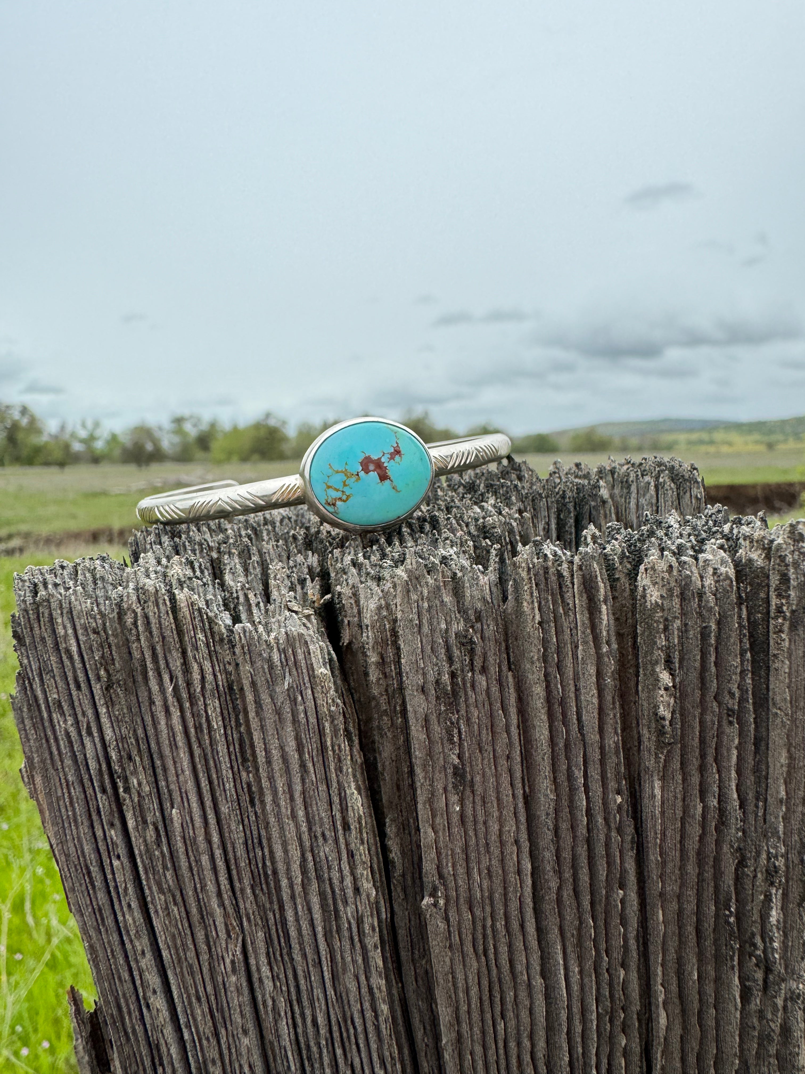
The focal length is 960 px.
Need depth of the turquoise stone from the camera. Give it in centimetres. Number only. 14.1
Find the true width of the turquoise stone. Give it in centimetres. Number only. 1.8
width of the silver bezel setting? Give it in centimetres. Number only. 2.0
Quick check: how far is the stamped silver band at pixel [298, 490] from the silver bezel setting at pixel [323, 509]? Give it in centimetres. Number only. 0.7
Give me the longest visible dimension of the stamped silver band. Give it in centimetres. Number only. 6.2
